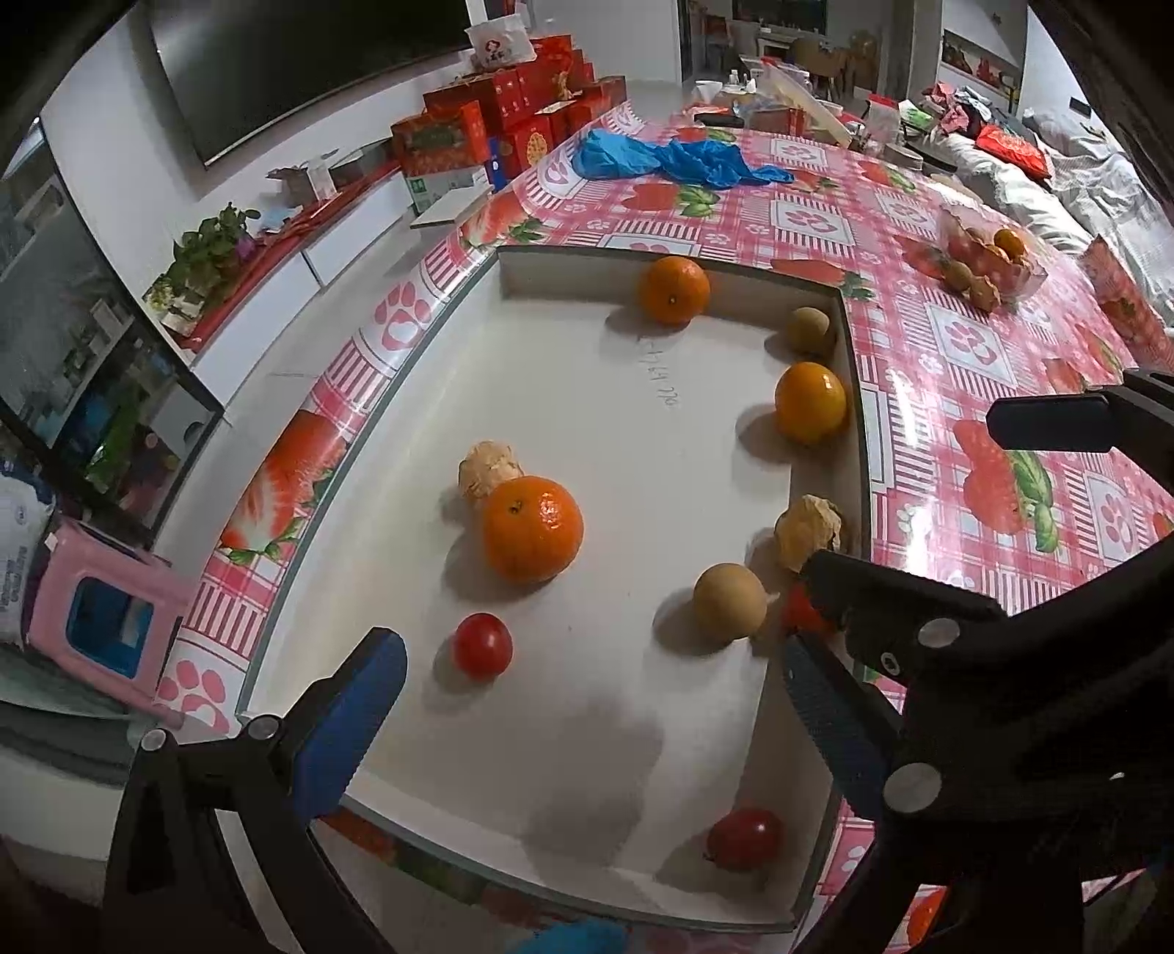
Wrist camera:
[INFO] depth to the large orange: 15.3 cm
[INFO] further back: the small tomato or the papery husked fruit near (491, 470): The papery husked fruit
[INFO] the tan round fruit near (729, 600)_width: 2.7 cm
[INFO] lens-to-tan round fruit near (729, 600) distance: 14.3 cm
[INFO] camera-to-shallow white tray distance: 16.6 cm
